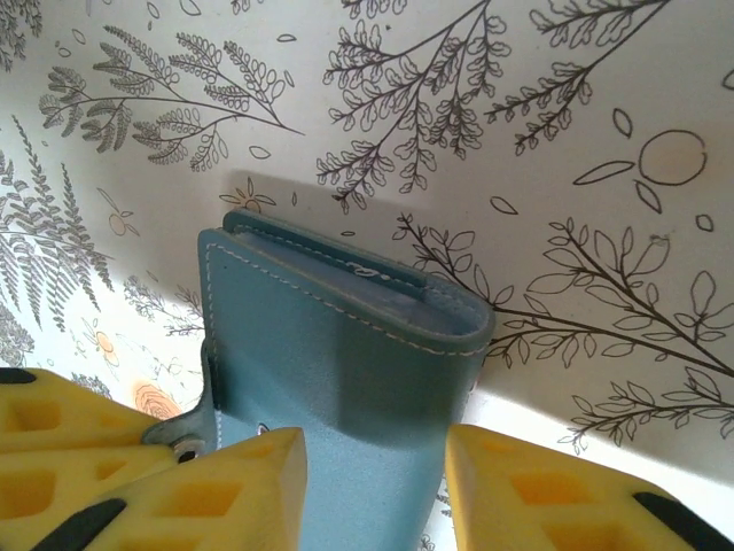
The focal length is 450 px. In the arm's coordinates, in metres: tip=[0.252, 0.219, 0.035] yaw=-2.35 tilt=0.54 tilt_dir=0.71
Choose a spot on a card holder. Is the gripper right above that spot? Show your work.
Card holder: pixel (335, 341)
Going straight down, the gripper lands at: (385, 433)
Error right in the image ≈ -0.011 m
Error up in the image ≈ 0.020 m
Image right, in the arm's axes = (cos(yaw), sin(yaw)) = (cos(-2.35), sin(-2.35)) = (-0.703, -0.711)
Image up, in the arm's axes = (-sin(yaw), cos(yaw)) = (0.711, -0.703)
Move = error right × image right + error up × image up = -0.011 × (-0.703, -0.711) + 0.020 × (0.711, -0.703) = (0.022, -0.006) m
New position = tip + move = (0.252, 0.219) + (0.022, -0.006) = (0.274, 0.213) m
Distance to move = √(0.022² + (-0.006)²) = 0.023 m
Lined up (within 0.02 m)? 0.023 ≥ 0.02, so no
